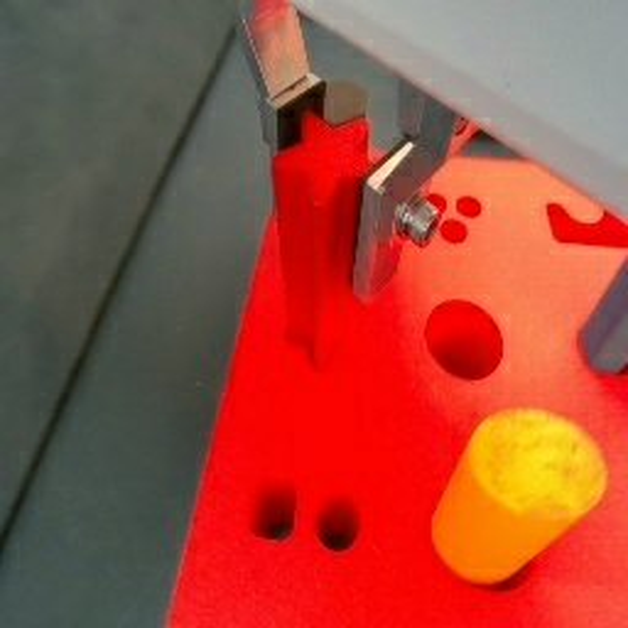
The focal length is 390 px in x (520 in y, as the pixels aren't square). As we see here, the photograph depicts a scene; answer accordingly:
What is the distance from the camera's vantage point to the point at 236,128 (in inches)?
14.56

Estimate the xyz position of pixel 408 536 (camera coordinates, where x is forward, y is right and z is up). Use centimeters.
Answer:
(14.1, 3.8, -6.1)

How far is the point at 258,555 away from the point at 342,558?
3.1 centimetres

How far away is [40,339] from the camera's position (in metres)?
0.22

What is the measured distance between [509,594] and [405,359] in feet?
0.26

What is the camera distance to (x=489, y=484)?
4.04 inches

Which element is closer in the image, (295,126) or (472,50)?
(472,50)

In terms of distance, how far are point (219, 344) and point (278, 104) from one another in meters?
0.15

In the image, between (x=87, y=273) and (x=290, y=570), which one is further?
(x=87, y=273)

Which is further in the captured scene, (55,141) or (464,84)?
(55,141)

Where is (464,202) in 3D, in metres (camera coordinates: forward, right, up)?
(0.232, 0.096, 0.052)

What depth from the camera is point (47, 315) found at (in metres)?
0.23

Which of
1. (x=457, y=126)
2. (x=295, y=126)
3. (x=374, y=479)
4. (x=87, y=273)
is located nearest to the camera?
(x=457, y=126)

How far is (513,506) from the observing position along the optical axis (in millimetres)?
97

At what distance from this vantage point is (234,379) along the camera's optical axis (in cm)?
17.7

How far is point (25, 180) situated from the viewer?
0.24 metres

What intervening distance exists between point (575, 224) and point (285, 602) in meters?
0.22

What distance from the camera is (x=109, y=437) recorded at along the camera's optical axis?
0.22 metres

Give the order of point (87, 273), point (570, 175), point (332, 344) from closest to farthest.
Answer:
point (570, 175), point (332, 344), point (87, 273)

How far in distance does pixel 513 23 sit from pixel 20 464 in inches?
9.82

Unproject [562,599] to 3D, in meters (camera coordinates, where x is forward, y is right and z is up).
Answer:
(0.129, 0.087, -0.072)

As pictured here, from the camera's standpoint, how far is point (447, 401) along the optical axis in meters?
0.17

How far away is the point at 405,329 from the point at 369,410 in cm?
3.9
